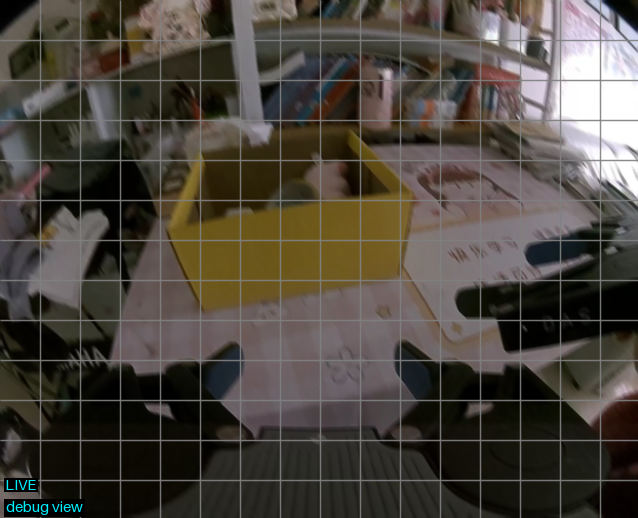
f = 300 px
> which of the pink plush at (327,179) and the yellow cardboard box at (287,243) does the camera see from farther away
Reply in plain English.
The farther one is the pink plush.
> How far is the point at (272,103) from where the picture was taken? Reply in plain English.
About 66.0cm.
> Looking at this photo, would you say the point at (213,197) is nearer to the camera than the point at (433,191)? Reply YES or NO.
YES.
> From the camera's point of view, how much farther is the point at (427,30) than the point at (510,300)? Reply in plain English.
The point at (427,30) is 40.8cm farther back.
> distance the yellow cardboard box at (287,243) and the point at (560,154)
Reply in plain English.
Best guess: 80.2cm.
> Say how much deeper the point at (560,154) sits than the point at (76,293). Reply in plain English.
Depth difference is 17.3cm.
